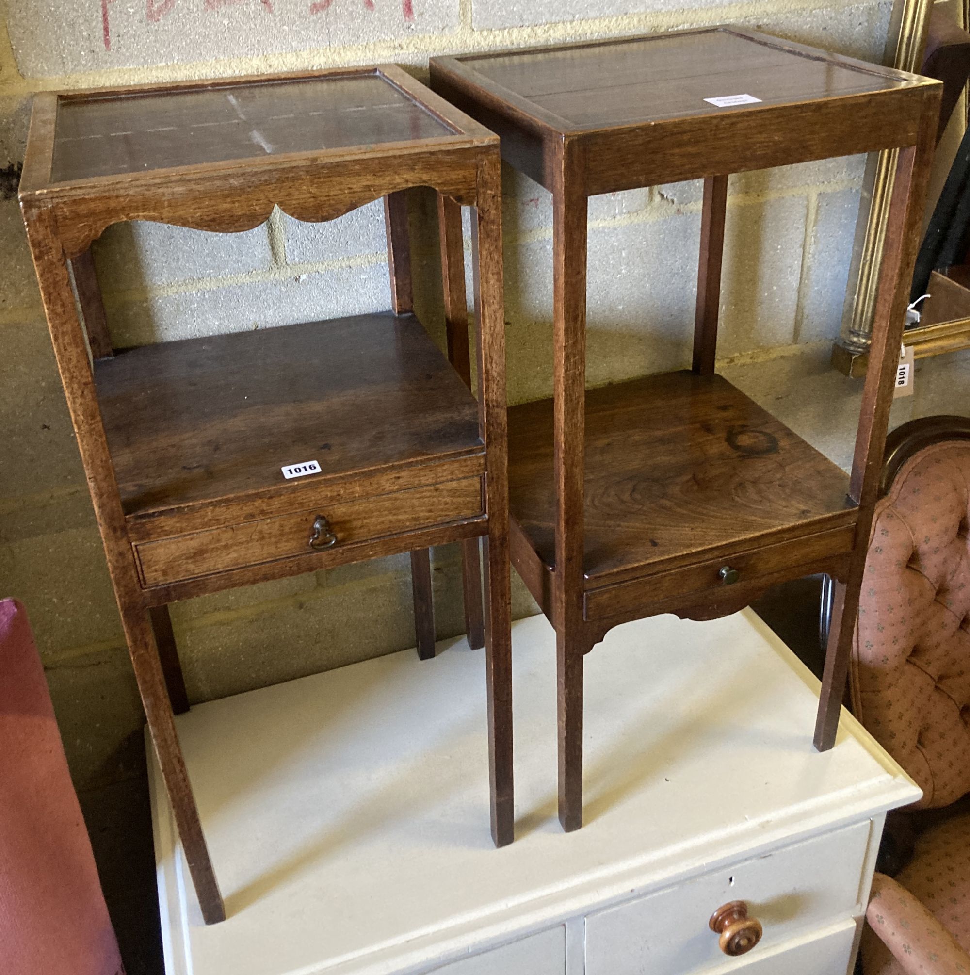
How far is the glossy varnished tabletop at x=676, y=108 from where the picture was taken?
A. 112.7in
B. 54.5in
B
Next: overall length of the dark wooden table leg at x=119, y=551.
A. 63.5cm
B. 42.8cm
A
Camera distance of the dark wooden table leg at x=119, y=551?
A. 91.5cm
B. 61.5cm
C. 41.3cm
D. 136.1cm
D
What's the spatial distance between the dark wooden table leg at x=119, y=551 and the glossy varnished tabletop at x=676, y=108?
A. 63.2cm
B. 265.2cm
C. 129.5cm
A
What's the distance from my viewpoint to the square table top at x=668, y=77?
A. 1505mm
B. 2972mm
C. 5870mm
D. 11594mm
A
